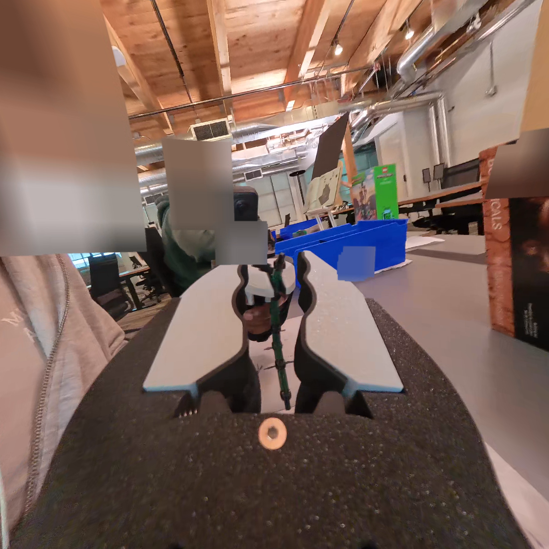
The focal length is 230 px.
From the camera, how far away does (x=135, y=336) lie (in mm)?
76

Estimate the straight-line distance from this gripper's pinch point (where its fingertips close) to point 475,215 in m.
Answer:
2.345

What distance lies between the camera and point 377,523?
0.126 ft

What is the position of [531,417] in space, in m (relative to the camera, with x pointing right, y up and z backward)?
(0.179, -0.100, -0.161)

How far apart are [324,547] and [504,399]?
0.228 meters

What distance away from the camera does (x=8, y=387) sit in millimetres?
180

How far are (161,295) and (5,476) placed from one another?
511.8 centimetres

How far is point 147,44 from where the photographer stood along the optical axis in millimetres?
2982

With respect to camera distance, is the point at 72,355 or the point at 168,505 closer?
the point at 168,505

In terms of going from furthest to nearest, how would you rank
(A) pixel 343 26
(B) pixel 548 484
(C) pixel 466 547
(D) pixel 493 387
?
1. (A) pixel 343 26
2. (D) pixel 493 387
3. (B) pixel 548 484
4. (C) pixel 466 547

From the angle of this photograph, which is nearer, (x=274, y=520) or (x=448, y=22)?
(x=274, y=520)

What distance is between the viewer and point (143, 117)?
4.388 metres

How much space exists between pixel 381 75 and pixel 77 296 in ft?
20.988

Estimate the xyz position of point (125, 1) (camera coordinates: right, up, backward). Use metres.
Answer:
(-1.567, 2.875, -2.421)

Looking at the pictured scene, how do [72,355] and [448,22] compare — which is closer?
[72,355]

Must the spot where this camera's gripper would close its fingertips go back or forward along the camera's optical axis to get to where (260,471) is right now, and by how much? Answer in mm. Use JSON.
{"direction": "back", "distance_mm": 99}

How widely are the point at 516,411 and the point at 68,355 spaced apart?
390 mm

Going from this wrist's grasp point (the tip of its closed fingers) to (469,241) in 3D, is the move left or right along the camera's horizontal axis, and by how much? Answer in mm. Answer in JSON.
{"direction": "right", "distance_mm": 504}

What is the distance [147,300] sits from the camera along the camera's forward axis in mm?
4731

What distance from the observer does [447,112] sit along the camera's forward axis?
4748 millimetres

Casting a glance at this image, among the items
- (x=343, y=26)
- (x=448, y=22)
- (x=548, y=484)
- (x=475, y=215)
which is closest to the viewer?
(x=548, y=484)

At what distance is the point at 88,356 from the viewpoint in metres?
0.257

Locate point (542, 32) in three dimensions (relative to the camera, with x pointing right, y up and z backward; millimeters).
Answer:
(302, 273, -259)

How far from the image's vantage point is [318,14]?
2752 mm

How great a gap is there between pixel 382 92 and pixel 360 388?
6.579 metres

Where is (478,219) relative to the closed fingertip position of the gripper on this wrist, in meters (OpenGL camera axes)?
(1.729, 0.456, -1.807)

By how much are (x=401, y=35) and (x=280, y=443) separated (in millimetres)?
6101
